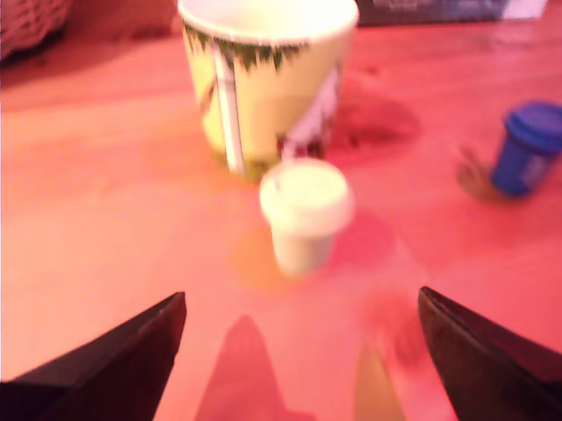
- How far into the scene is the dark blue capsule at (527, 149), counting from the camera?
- The dark blue capsule at (527, 149) sits about 192mm away.
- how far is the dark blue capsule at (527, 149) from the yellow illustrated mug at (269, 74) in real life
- roughly 129mm
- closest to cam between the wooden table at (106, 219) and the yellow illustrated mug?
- The yellow illustrated mug, I think.
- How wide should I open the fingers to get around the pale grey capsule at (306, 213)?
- My estimate is 35mm.
